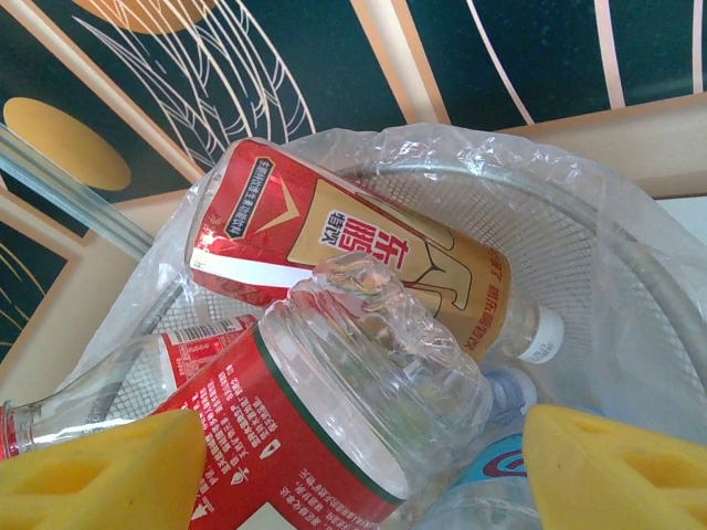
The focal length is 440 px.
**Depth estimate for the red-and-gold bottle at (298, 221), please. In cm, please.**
Roughly 17.4 centimeters

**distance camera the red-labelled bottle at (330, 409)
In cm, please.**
Roughly 10.3 centimeters

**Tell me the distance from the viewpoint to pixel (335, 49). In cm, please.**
Roughly 39.5 centimeters

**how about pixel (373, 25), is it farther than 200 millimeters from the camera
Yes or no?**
Yes

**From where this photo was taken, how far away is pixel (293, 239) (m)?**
Roughly 0.173 meters

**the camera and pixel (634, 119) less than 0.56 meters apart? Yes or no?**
Yes

